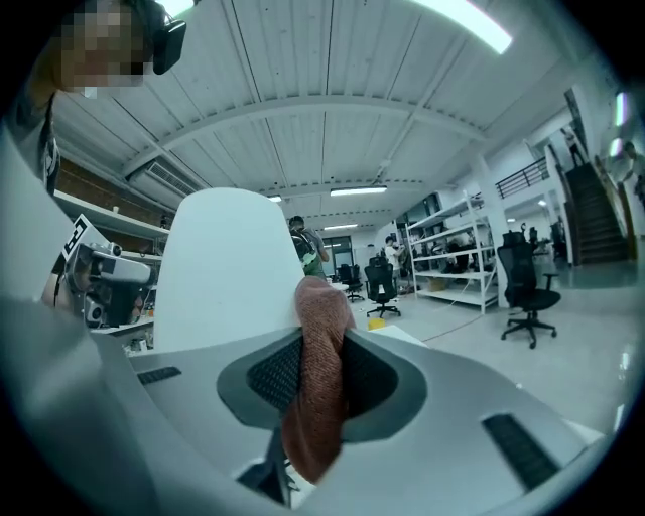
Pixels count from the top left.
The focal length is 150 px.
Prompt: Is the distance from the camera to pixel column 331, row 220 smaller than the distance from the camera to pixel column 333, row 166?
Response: No.

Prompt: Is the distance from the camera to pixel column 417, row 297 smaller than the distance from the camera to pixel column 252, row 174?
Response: No.

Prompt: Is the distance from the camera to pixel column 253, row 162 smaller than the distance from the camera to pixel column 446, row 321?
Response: No.

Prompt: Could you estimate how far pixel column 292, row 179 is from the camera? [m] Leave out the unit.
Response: 2.98

